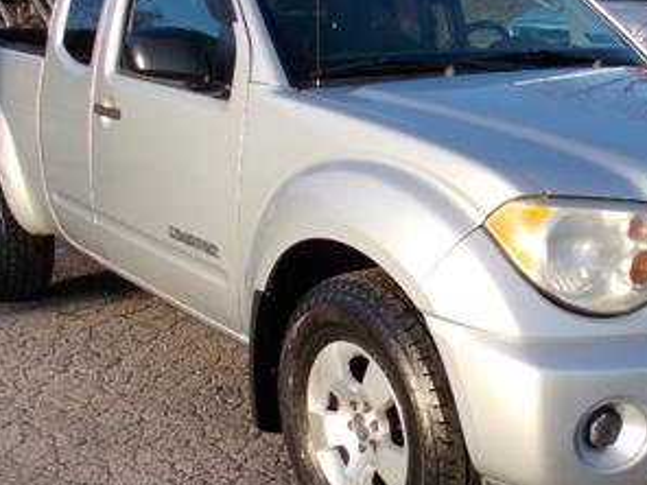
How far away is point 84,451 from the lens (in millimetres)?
4059

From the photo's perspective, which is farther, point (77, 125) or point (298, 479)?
point (77, 125)

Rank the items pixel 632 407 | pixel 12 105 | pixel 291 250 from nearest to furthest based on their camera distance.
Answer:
pixel 632 407 → pixel 291 250 → pixel 12 105

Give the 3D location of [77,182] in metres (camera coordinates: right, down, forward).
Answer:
(-1.02, -0.25, 4.77)

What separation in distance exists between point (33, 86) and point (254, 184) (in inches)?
77.7

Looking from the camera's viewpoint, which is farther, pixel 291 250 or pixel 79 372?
pixel 79 372

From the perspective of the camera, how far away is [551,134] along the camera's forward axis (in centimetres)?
295

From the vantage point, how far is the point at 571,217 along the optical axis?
2.64 m

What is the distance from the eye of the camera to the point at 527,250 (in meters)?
2.63

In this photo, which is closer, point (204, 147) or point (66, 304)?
point (204, 147)

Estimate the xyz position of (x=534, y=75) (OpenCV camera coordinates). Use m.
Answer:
(0.72, -0.57, 3.75)

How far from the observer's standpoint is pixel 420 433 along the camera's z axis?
280 cm

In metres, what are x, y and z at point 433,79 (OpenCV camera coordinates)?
(0.36, -0.53, 3.64)

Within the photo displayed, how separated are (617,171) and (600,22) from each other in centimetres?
195

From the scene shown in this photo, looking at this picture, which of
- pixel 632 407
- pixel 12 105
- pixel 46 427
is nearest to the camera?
pixel 632 407

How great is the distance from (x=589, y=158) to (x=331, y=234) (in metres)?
0.74

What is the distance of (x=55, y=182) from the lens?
16.4ft

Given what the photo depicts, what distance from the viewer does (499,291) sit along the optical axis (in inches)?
102

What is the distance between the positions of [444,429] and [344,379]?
1.58 ft

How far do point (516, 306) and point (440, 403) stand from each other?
347 mm

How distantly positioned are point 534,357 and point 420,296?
345 mm

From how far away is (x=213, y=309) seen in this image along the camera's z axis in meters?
3.92

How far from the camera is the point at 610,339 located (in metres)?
2.58
